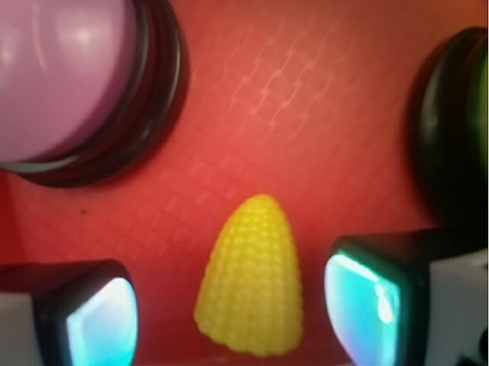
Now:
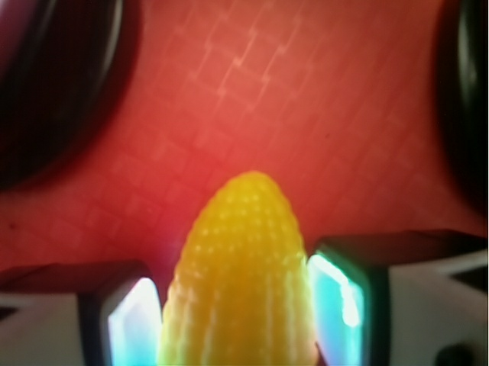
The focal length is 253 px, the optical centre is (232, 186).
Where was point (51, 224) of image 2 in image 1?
[112, 213]
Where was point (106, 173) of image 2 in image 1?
[155, 180]
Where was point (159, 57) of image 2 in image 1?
[200, 105]
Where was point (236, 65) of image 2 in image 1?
[252, 113]
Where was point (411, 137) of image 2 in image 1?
[384, 171]
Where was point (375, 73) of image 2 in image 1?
[355, 122]
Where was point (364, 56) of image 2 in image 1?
[347, 109]
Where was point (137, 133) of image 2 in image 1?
[180, 154]
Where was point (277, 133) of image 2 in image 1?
[278, 162]
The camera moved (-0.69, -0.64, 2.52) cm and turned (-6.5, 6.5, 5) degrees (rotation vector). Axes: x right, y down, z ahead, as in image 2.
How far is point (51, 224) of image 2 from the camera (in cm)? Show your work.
Same point in image 1: (112, 213)
Lens distortion: too large to triangulate
Depth by eye ≈ 6.8 cm
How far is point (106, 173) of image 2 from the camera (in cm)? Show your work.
Same point in image 1: (155, 180)
Lens distortion: small
Corrected for the turn = (155, 180) rotated by (6.5, -6.5, -5) degrees = (120, 159)
Parallax in x = 120 - 106 = 14 px
Pixels from centre = 120 - 232 = -112 px
Depth = (focal length × move right - pixels from centre × move ahead) / parallax = (253 × (-0.69) - (-112) × 2.52) / 14 = (-174.57 - (-282.24)) / 14 = 107.67 / 14 = 7.7 cm
